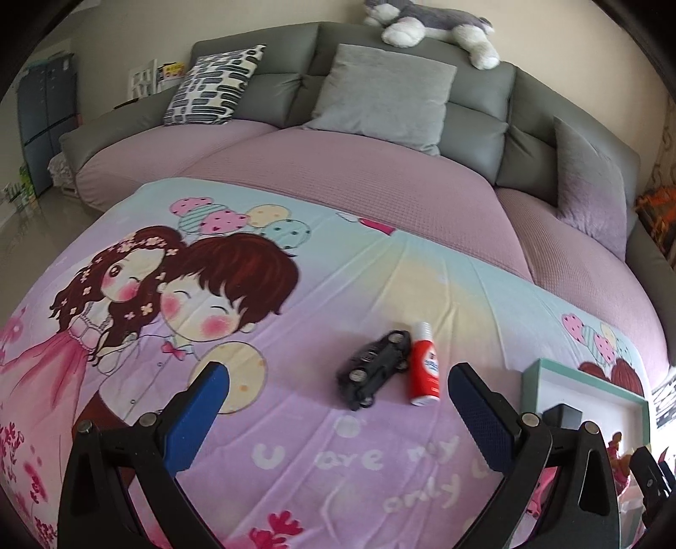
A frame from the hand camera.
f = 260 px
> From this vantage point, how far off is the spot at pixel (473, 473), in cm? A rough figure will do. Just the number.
14
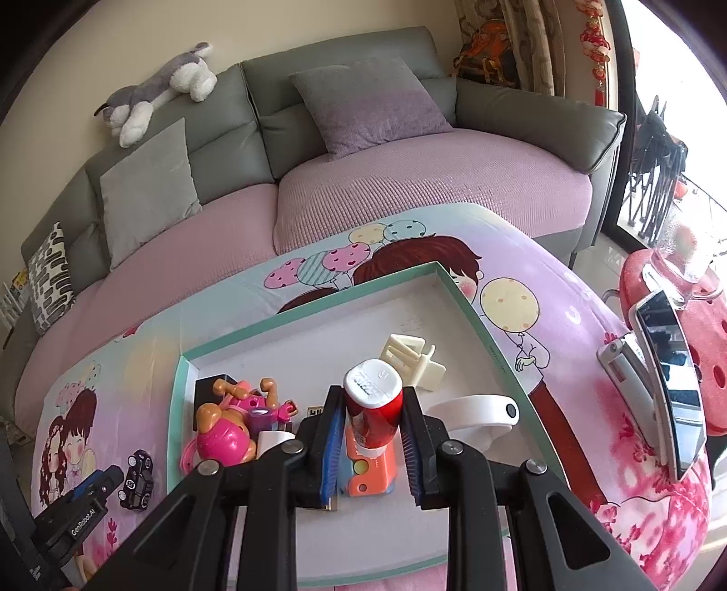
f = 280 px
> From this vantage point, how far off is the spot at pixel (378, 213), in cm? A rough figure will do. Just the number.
45
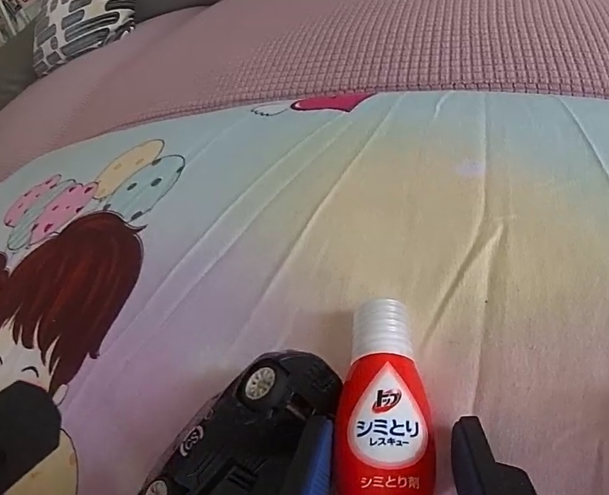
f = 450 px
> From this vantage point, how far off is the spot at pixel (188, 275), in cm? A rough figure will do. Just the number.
20
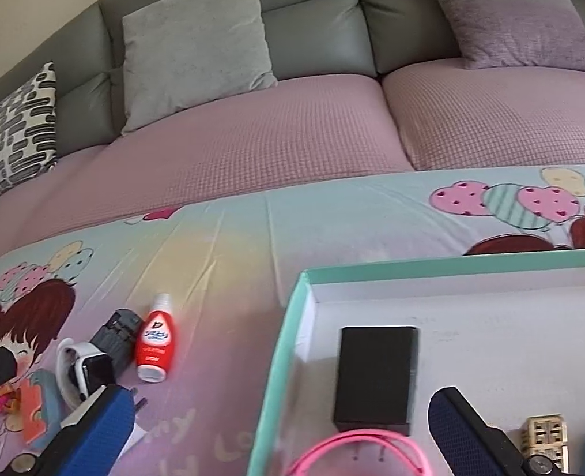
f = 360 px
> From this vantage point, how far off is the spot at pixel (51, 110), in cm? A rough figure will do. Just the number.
92
